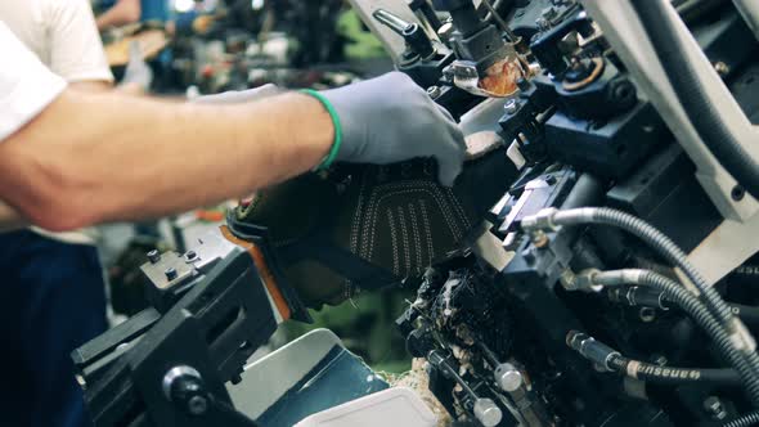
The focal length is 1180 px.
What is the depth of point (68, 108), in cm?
105.0
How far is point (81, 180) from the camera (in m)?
1.045
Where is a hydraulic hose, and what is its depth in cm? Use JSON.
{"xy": [641, 233], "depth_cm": 102.2}
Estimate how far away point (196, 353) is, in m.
1.127
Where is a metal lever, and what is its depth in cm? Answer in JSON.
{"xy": [407, 32], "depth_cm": 140.3}
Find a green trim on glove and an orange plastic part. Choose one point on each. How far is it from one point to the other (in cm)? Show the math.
Green trim on glove: at (336, 129), depth ≈ 116.9 cm
Orange plastic part: at (261, 272), depth ≈ 120.5 cm
Gap across the image ≈ 16.3 cm
Depth gap = 120.5 - 116.9 = 3.6 cm
Straight-line distance = √(gap across the image² + depth gap²) = √(16.3² + 3.6²) = 16.7 cm
